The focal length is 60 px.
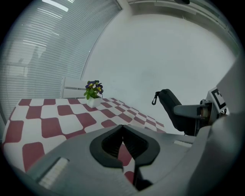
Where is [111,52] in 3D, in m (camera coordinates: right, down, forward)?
(-0.168, -0.680, 0.738)

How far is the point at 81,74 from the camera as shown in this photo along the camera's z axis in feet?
1.981

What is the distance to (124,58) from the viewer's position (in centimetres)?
65.2

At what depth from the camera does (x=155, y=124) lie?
1.260 ft

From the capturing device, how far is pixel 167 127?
17.90 inches

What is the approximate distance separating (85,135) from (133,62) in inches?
29.11

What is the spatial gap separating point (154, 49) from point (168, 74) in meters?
0.331

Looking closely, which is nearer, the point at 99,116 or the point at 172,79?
the point at 99,116

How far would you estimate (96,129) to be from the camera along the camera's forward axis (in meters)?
0.180

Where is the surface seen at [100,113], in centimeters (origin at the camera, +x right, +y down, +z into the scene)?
(-11.4, 8.4, 28.5)

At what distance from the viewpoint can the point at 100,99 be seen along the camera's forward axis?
325 millimetres

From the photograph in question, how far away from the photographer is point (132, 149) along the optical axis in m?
0.075

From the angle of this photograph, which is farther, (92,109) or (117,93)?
(117,93)

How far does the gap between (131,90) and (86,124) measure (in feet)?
1.740

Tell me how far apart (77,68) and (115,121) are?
0.723m

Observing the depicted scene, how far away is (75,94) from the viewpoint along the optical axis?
58.6 cm

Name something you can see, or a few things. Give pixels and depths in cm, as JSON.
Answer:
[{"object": "case", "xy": [170, 108], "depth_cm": 13.9}]

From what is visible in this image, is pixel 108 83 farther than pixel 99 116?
Yes
